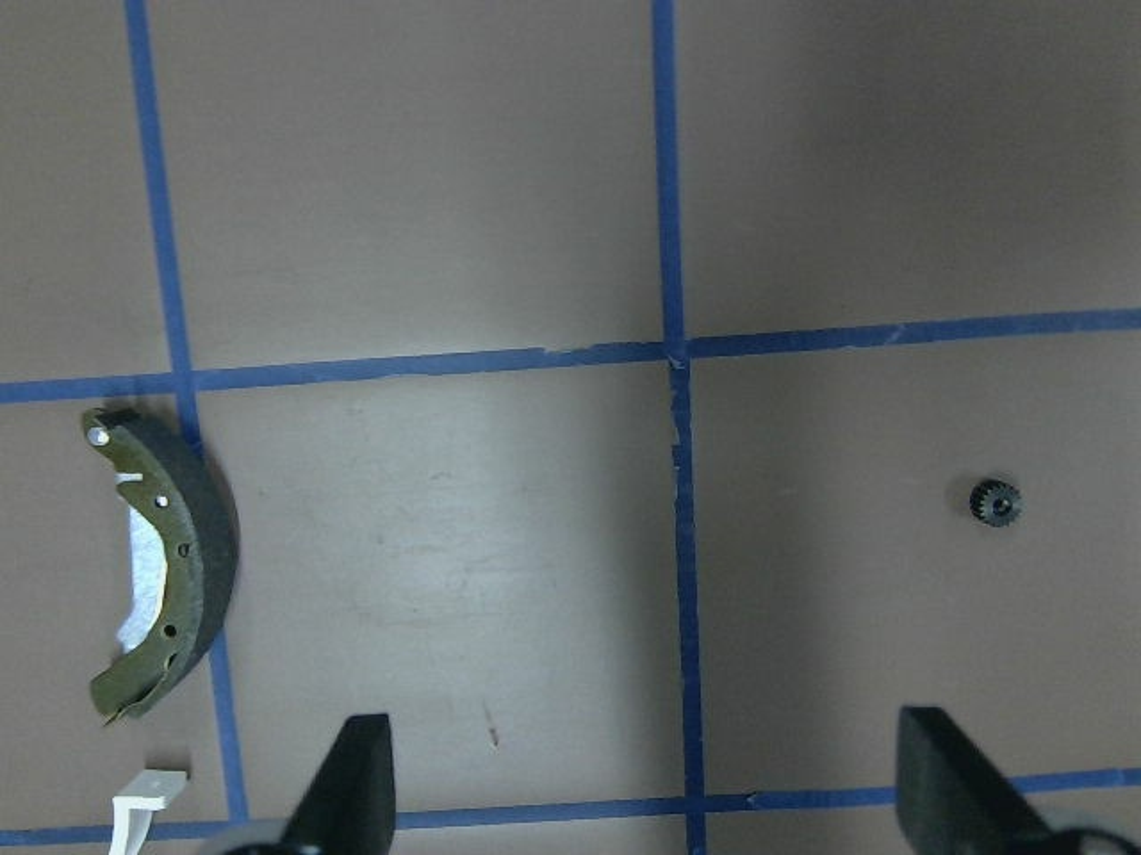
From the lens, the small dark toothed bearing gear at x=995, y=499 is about 0.40 m away.
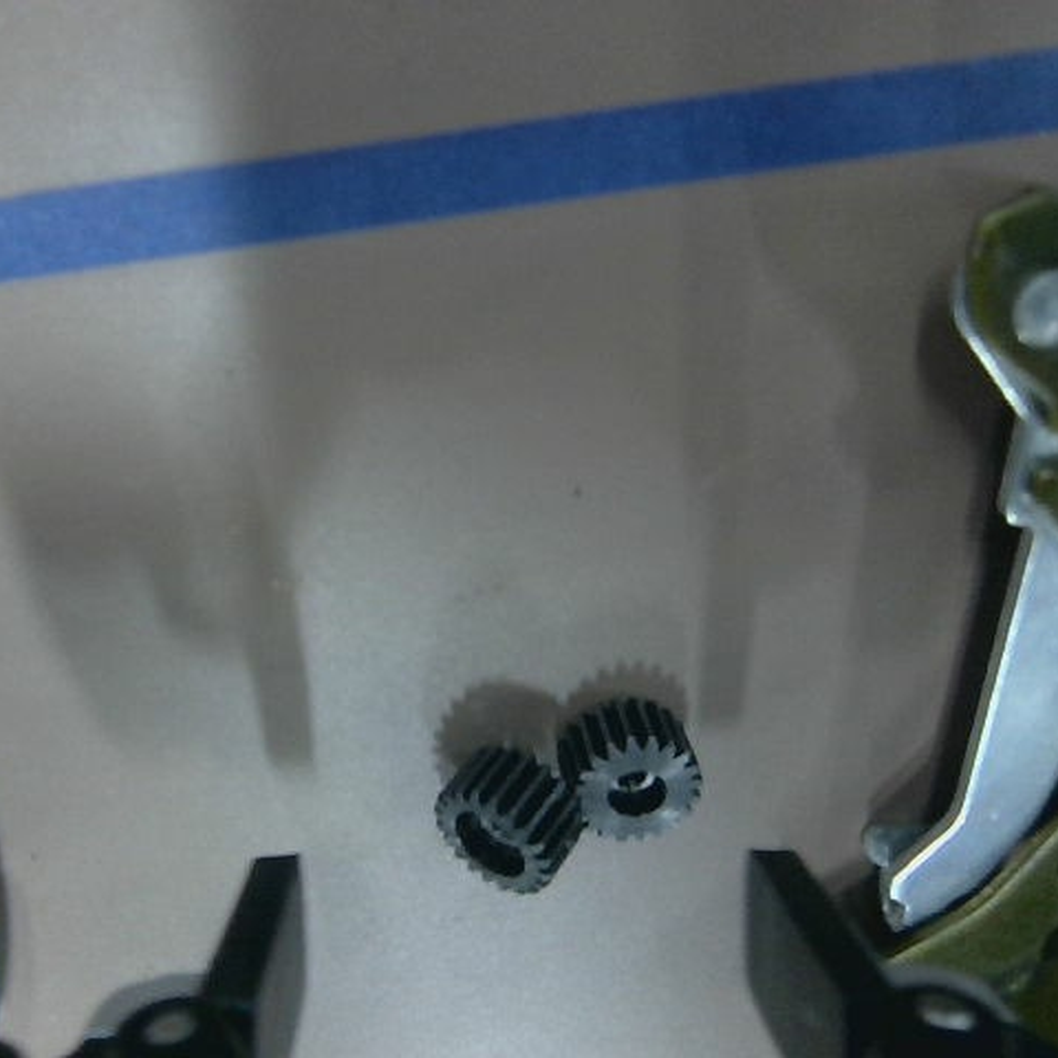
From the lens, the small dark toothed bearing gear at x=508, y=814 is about 0.16 m away.
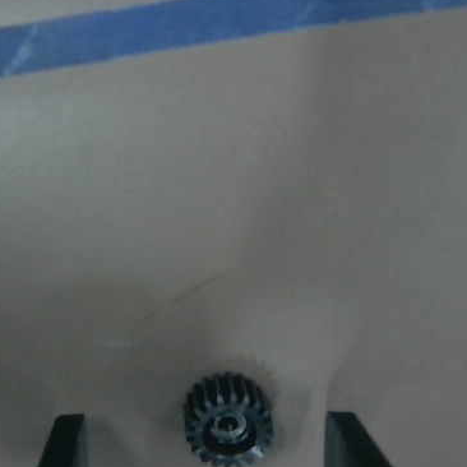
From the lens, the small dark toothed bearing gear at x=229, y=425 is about 0.15 m away.
